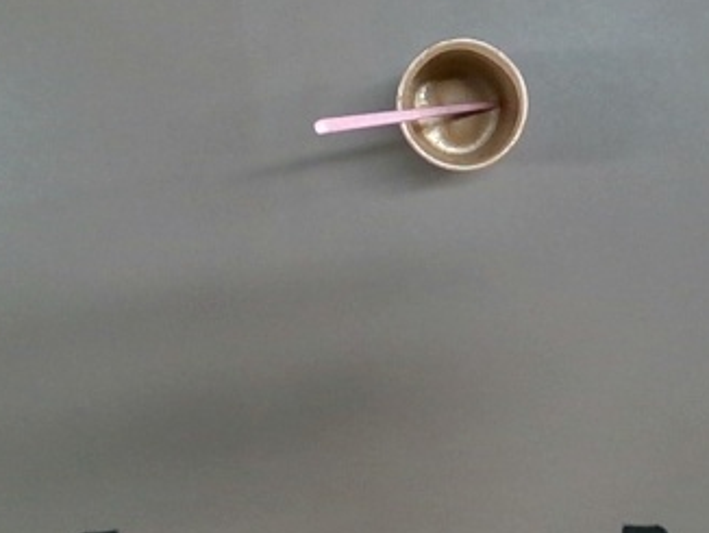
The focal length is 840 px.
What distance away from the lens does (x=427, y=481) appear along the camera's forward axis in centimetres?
68.1

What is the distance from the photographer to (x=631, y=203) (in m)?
0.626

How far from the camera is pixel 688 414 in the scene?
2.124 feet

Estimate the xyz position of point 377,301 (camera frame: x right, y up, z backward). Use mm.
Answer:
(19, -27, -662)

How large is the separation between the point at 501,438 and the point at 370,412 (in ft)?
0.348

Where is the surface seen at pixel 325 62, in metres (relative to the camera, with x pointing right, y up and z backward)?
(-0.021, 0.155, -0.636)

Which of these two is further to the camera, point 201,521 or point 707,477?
point 201,521

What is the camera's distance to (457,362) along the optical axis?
66.2cm

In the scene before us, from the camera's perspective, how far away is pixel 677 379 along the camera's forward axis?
2.112 ft

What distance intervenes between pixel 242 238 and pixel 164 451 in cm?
18.8

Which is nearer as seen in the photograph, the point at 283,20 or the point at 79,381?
the point at 283,20

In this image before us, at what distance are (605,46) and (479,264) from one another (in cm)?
19.0

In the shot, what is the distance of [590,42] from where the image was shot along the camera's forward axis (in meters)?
0.610

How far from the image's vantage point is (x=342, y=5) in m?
0.627

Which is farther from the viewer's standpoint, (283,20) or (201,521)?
(201,521)

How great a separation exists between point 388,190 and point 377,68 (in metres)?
0.092

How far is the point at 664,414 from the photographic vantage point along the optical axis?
650 millimetres
